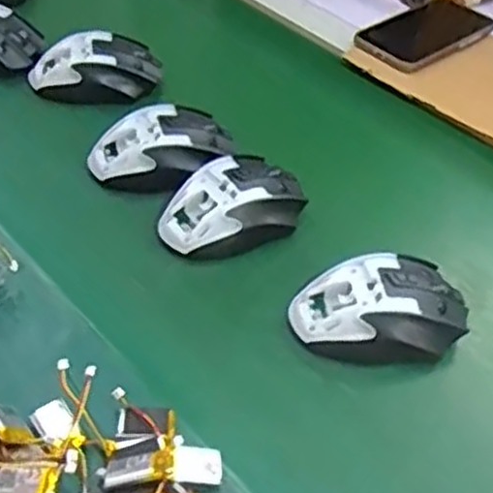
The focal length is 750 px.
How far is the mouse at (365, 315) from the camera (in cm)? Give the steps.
Endpoints: (286, 311), (468, 311)
Actual span ≈ 12.0 cm
Apparent span = 468 - 286 = 182 px
Distance from the camera = focal length × actual span / apparent span = 750 × 12.0 / 182 = 49.5 cm
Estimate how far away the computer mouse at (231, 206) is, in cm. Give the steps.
Endpoints: (156, 234), (297, 179)
Actual span ≈ 11.2 cm
Apparent span = √((297 - 156)² + (234 - 179)²) = 151 px
Distance from the camera = focal length × actual span / apparent span = 750 × 11.2 / 151 = 55.6 cm
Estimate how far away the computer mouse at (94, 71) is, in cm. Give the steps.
Endpoints: (27, 74), (162, 74)
Actual span ≈ 12.2 cm
Apparent span = 162 - 27 = 135 px
Distance from the camera = focal length × actual span / apparent span = 750 × 12.2 / 135 = 67.8 cm
